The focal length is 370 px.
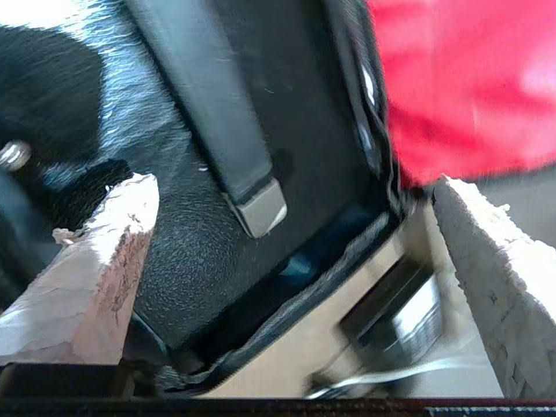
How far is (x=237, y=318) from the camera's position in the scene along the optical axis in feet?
0.731

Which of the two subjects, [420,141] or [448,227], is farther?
[420,141]

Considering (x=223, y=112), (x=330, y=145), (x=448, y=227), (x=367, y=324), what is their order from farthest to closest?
1. (x=367, y=324)
2. (x=330, y=145)
3. (x=223, y=112)
4. (x=448, y=227)

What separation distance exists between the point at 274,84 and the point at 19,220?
127 millimetres

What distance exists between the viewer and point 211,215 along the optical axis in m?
0.191

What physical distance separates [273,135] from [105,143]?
0.267 ft

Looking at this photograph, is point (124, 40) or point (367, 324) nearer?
point (124, 40)

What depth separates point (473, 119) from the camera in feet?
0.742

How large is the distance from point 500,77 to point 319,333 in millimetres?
384

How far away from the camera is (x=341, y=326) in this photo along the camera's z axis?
52.6 cm

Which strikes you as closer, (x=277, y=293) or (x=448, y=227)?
(x=448, y=227)

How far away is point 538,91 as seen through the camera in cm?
21.1

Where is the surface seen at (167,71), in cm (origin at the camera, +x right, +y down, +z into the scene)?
(-4.5, -5.5, 14.9)

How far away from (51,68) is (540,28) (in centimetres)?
22.9

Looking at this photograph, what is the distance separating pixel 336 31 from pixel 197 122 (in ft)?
0.313

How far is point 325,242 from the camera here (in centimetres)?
24.3

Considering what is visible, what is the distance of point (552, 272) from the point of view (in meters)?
0.087

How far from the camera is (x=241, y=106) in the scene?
0.169 meters

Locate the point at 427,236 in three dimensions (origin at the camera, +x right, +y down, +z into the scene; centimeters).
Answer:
(20.2, 3.8, 51.1)

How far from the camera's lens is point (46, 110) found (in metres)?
0.135

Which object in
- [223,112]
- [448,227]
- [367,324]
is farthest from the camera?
[367,324]

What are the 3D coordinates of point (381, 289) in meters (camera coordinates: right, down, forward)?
(0.152, 0.120, 0.556)

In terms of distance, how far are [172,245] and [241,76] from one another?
0.088 meters
